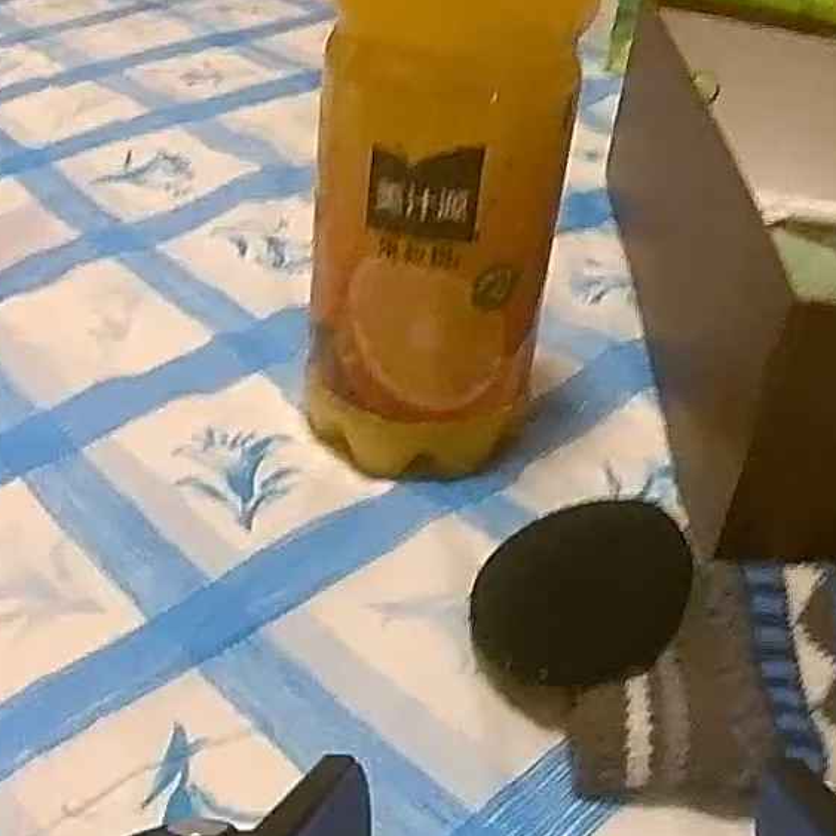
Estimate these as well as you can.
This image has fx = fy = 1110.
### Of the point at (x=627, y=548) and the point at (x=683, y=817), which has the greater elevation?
point at (x=627, y=548)

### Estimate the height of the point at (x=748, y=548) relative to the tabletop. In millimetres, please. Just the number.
20

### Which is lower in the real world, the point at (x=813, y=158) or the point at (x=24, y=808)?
point at (x=24, y=808)

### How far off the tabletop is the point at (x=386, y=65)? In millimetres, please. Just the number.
146

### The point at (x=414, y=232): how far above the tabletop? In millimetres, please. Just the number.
94

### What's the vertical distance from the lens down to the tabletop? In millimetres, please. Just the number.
260

